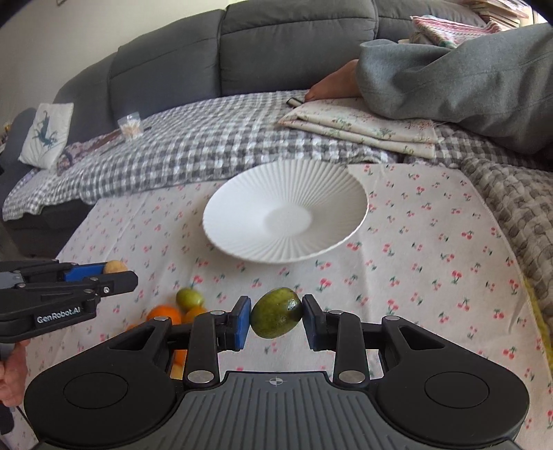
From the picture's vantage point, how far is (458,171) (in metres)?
0.355

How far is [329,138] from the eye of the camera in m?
0.454

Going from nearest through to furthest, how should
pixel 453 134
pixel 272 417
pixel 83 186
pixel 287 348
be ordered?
pixel 272 417 < pixel 287 348 < pixel 453 134 < pixel 83 186

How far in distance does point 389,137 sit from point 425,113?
0.350 ft

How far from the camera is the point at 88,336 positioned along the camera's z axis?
10.58 inches

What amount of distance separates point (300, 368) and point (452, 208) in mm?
295

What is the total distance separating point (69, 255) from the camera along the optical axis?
411 millimetres

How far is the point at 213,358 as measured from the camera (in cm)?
6.5

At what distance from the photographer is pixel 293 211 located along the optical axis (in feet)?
1.228

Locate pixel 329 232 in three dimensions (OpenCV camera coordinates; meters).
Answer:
(0.063, -0.008, 0.306)

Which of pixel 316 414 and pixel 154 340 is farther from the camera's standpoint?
pixel 154 340

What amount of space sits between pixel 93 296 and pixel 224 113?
25.95 inches

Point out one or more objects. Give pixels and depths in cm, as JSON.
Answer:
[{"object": "green fruit", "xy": [276, 312], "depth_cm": 13.0}, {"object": "cherry-print cloth", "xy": [432, 263], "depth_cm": 26.4}, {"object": "white ribbed plate", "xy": [241, 194], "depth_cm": 38.8}]

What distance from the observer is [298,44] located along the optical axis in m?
0.699

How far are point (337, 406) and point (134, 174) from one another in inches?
24.07

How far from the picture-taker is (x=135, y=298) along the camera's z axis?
0.309 m

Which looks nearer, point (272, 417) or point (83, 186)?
point (272, 417)

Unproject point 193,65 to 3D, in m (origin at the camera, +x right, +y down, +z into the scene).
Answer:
(-0.334, -0.690, 0.819)
